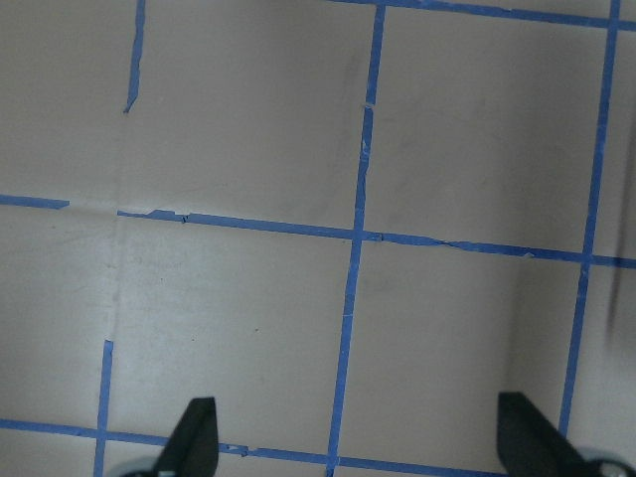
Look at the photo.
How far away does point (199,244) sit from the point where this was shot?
approximately 48 centimeters
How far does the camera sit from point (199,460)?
approximately 12 centimeters
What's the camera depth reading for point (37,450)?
approximately 49 centimeters
